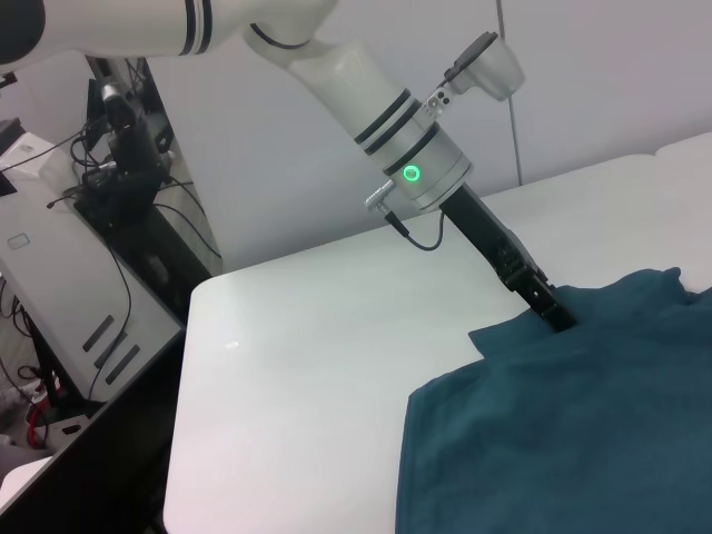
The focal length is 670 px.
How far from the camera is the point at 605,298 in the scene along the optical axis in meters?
0.600

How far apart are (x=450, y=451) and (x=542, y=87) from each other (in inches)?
19.36

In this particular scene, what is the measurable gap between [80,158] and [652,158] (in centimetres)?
147.2

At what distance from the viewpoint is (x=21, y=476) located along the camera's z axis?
898 millimetres

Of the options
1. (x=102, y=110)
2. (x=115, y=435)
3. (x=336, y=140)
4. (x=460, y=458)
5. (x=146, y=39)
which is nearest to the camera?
(x=146, y=39)

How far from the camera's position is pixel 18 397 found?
2.222 meters

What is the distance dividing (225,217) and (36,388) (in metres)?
1.622

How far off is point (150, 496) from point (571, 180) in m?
0.618

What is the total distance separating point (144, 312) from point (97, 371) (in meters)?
0.199

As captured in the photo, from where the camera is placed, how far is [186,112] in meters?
0.777

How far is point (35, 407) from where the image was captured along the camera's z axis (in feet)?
6.733

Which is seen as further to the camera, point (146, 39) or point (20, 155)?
point (20, 155)

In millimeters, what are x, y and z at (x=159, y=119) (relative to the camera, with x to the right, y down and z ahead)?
(-574, -425, 1919)

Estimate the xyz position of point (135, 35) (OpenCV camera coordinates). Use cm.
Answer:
(-13.2, -13.6, 39.4)

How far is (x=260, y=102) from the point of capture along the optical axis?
2.544 ft

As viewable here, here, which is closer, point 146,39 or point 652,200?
point 146,39

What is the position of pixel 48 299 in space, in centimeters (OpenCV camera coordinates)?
(-81.6, 7.8, 176.7)

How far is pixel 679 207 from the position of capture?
0.713 meters

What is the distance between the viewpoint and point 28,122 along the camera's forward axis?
211.4 cm

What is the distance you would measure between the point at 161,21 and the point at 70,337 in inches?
62.27

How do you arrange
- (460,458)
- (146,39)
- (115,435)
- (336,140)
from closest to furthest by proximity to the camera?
(146,39)
(460,458)
(115,435)
(336,140)

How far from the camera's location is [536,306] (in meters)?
0.585

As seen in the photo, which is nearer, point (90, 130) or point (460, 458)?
point (460, 458)
